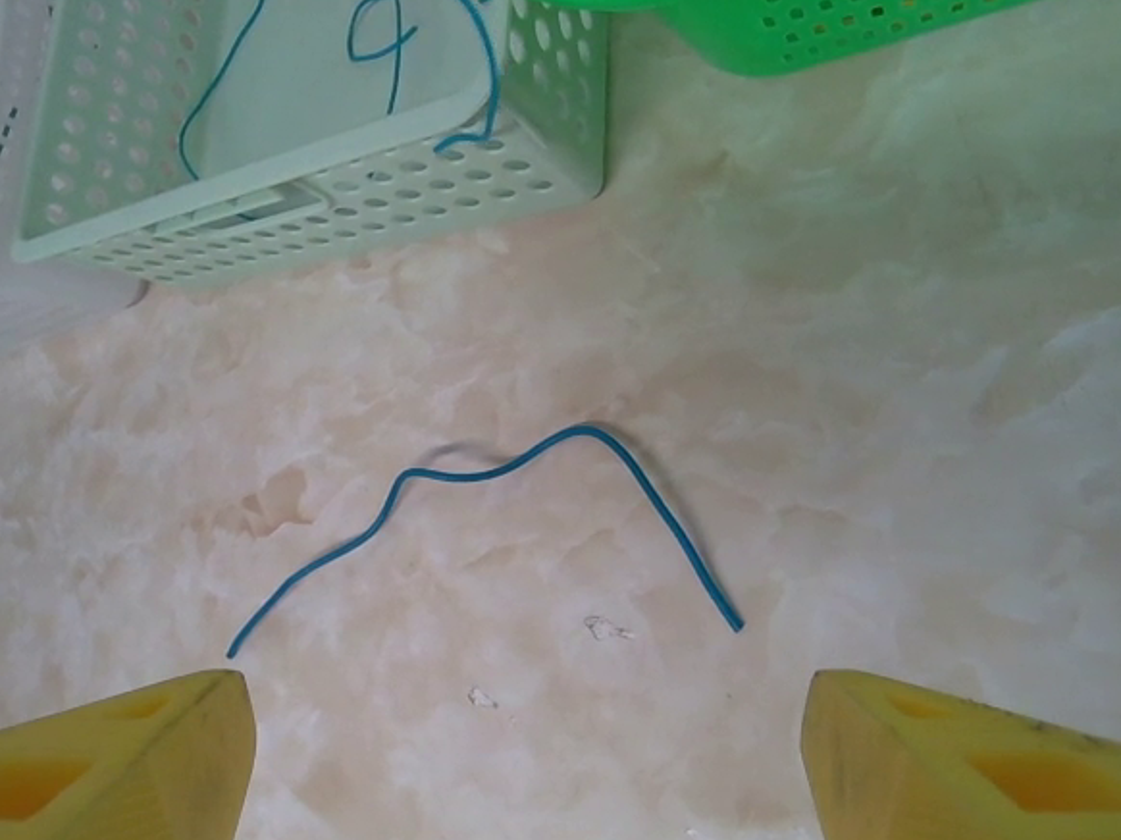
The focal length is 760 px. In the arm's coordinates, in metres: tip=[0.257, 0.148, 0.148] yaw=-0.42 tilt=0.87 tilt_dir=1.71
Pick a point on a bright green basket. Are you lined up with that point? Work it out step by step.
Bright green basket: at (757, 10)
Where the gripper would land if lowered vertically: (795, 657)
Gap right in the image ≈ 0.019 m, ignoring height (the point only appears left of the landing spot because of the viewpoint)
Gap up in the image ≈ 0.162 m
Image right, in the arm's axes = (cos(yaw), sin(yaw)) = (cos(-0.42), sin(-0.42)) = (0.913, -0.408)
Image up, in the arm's axes = (-sin(yaw), cos(yaw)) = (0.408, 0.913)
Move = gap right × image right + gap up × image up = 0.019 × (0.913, -0.408) + 0.162 × (0.408, 0.913) = (0.083, 0.140) m
Goal = tip + move = (0.257, 0.148) + (0.083, 0.140) = (0.340, 0.288) m
Distance to move = √(0.083² + 0.140²) = 0.163 m
Lined up (within 0.02 m)? 0.163 ≥ 0.02, so no
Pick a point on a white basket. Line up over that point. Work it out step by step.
White basket: at (316, 174)
Where the gripper would land if lowered vertically: (795, 657)
Gap right in the image ≈ -0.108 m
Gap up in the image ≈ 0.141 m
Image right, in the arm's axes = (cos(yaw), sin(yaw)) = (cos(-0.42), sin(-0.42)) = (0.913, -0.408)
Image up, in the arm's axes = (-sin(yaw), cos(yaw)) = (0.408, 0.913)
Move = gap right × image right + gap up × image up = -0.108 × (0.913, -0.408) + 0.141 × (0.408, 0.913) = (-0.041, 0.173) m
Goal = tip + move = (0.257, 0.148) + (-0.041, 0.173) = (0.216, 0.321) m
Distance to move = √((-0.041)² + 0.173²) = 0.178 m
Lined up before the move (within 0.02 m)? 0.178 ≥ 0.02, so no
